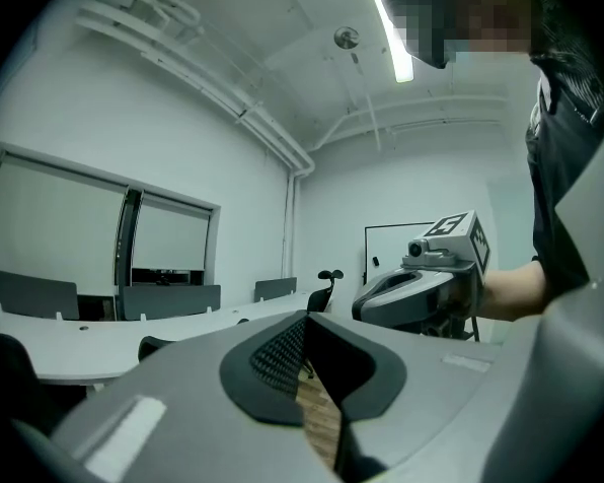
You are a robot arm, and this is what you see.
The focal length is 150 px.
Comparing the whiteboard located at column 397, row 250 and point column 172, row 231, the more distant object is the whiteboard located at column 397, row 250.
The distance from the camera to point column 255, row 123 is 149 cm.
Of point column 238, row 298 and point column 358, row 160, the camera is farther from point column 358, row 160.
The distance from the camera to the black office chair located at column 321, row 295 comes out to 154 cm.
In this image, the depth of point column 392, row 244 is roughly 171 cm.
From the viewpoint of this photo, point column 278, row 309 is 153 cm away.
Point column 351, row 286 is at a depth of 209 cm.
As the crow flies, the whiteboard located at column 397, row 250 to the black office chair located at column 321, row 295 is 107 cm.
